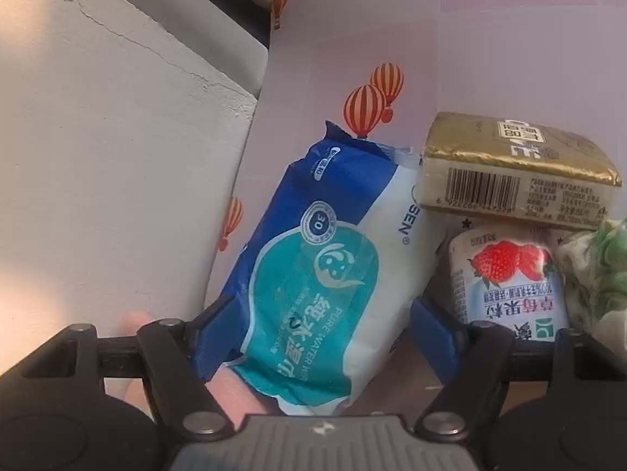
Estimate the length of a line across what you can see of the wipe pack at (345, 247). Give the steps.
Real size ≈ 13.2 cm
Opposite edges: (265, 394), (397, 154)
Apparent size = sqrt((397 - 265)^2 + (394 - 154)^2) = 274 px
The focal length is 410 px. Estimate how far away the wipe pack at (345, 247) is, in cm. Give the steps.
Distance = focal length * real size / apparent size = 410 * 13.2 / 274 = 19.8 cm
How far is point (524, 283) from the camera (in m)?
0.133
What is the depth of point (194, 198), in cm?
25.6
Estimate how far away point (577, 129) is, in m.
0.172
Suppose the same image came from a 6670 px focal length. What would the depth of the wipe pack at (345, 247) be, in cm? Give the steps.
Distance = focal length * real size / apparent size = 6670 * 13.2 / 274 = 321.3 cm
